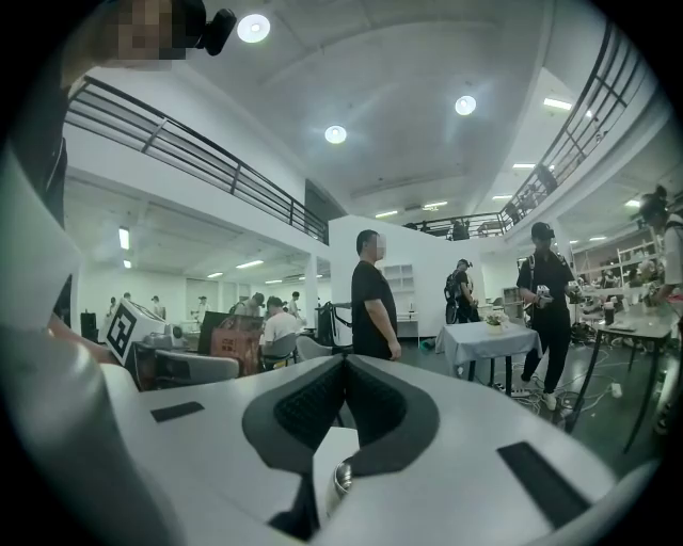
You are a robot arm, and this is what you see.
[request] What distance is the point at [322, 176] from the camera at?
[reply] About 234.1 inches.
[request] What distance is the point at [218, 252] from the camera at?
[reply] About 151.7 inches.
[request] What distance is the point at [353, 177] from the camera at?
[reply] About 250.3 inches.
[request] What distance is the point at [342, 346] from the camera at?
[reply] About 130.4 inches.
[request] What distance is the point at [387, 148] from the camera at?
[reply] About 196.0 inches.
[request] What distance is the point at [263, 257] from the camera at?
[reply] About 190.7 inches.
